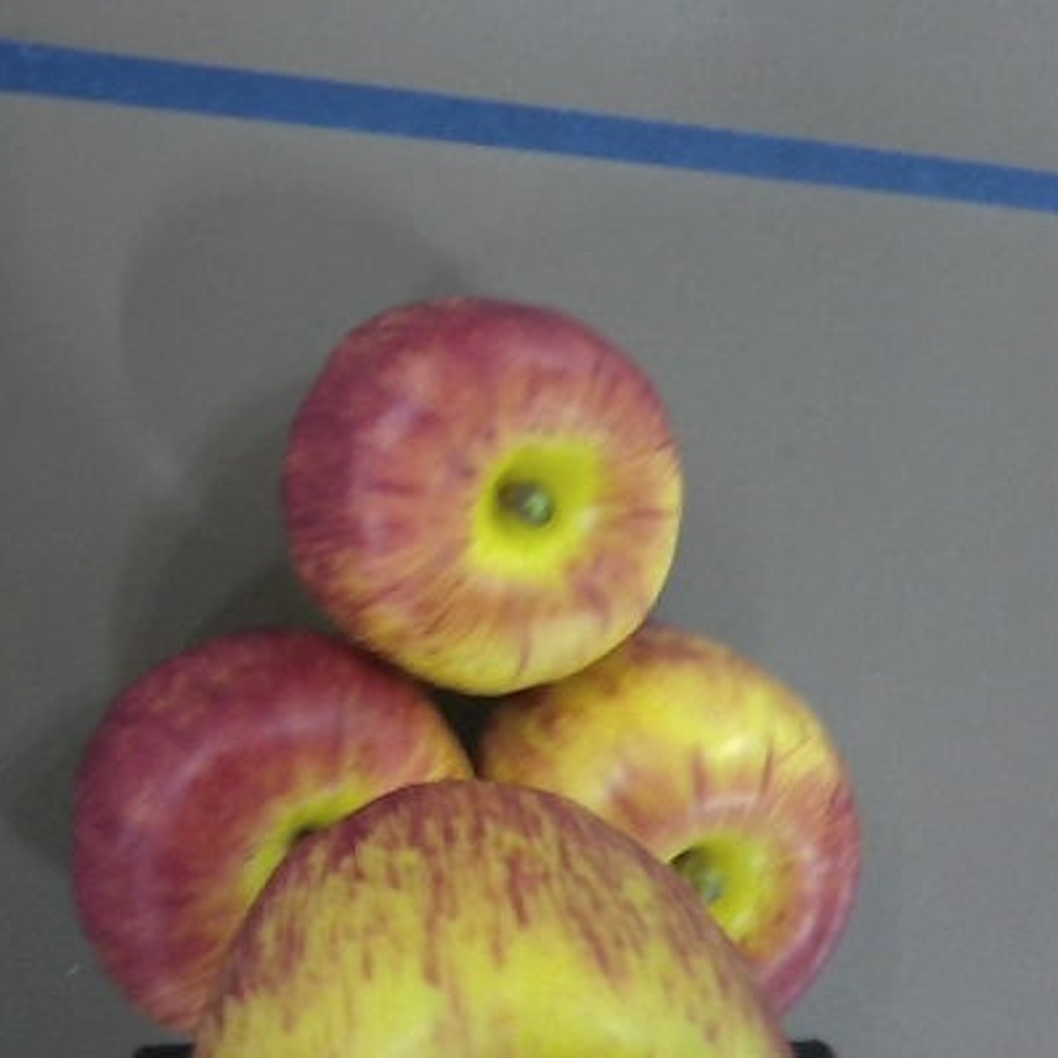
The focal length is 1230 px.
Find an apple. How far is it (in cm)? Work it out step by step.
Location: (271, 727)
Endpoints: (84, 927), (374, 659)
Span in pixels = sqrt((374 - 84)**2 + (927 - 659)**2) = 395 px
Physical span ~ 6.6 cm
Depth = focal length * physical span / span in pixels = 1230 * 6.6 / 395 = 20.6 cm
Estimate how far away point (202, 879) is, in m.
0.199
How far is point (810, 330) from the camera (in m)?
0.283
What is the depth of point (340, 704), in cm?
20.8
